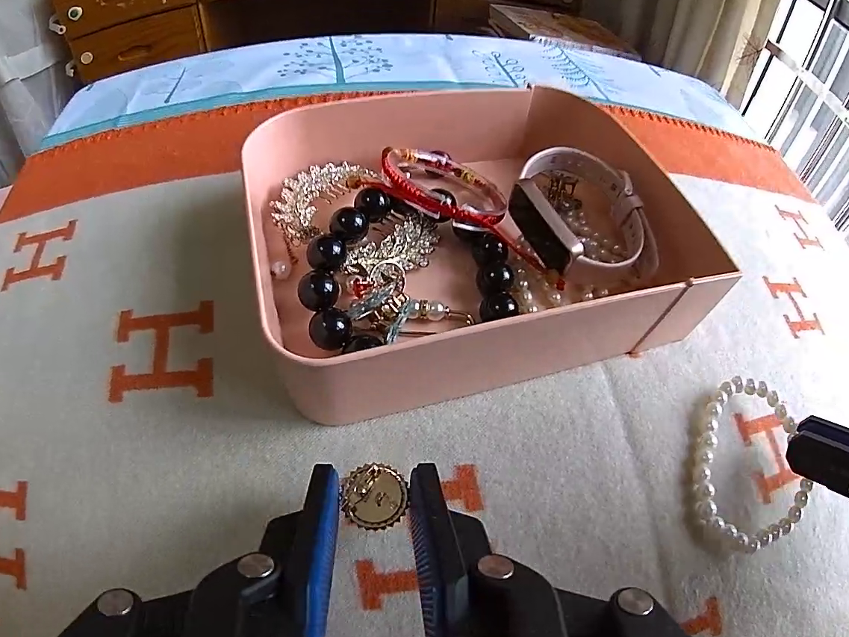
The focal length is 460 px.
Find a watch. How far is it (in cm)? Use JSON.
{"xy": [585, 217], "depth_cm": 19.8}
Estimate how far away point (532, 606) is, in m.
0.065
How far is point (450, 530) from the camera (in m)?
0.088
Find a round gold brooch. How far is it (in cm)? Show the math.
Location: (375, 498)
Edge pixels: (374, 462), (374, 531)
Apparent size = 531 - 462 = 69 px
Physical size ≈ 1.9 cm
Depth = focal length · physical size / apparent size = 460 · 1.9 / 69 = 12.7 cm
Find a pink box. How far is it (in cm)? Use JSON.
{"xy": [517, 373], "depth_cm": 15.3}
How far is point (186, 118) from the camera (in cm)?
25.3
